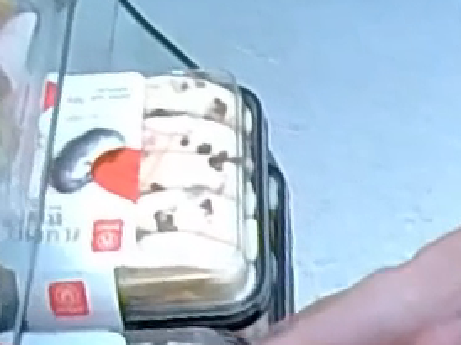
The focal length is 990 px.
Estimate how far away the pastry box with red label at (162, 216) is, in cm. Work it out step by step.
Endpoints: (121, 71), (121, 329)
True size ≈ 15.0 cm
Apparent size = 329 - 71 = 258 px
Distance from the camera = focal length · true size / apparent size = 990 · 15.0 / 258 = 57.6 cm
